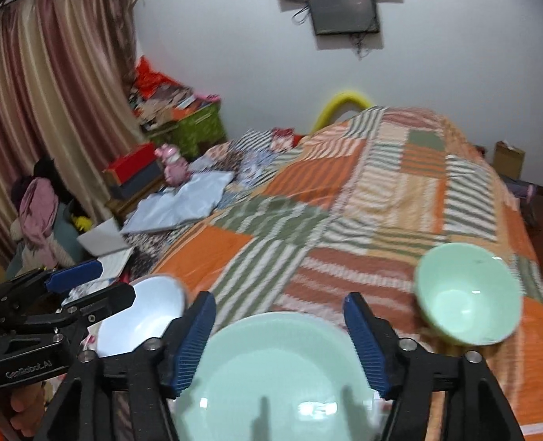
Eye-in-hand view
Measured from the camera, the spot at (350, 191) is 46.0 centimeters away.
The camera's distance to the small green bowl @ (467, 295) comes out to 22.4 centimeters.
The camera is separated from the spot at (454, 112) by 110.6 centimeters.
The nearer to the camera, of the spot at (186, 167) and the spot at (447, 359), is the spot at (447, 359).
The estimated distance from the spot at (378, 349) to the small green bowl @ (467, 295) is 27.1 centimeters.
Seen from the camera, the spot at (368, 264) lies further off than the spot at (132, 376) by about 25.0 centimeters.
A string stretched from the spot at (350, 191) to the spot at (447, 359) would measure 42.6 centimeters.
